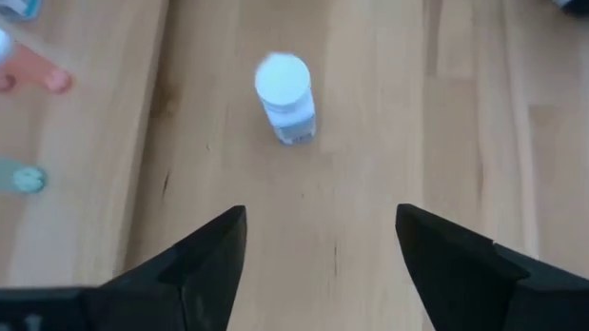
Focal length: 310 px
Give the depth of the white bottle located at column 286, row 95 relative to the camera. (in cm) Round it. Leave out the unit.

21

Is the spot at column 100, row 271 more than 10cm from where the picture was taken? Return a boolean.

true

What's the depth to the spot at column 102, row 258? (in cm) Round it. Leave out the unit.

24

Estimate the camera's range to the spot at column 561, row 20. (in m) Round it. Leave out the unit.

0.29

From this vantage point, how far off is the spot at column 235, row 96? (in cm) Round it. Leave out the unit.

31

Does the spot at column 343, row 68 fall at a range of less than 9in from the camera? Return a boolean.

false

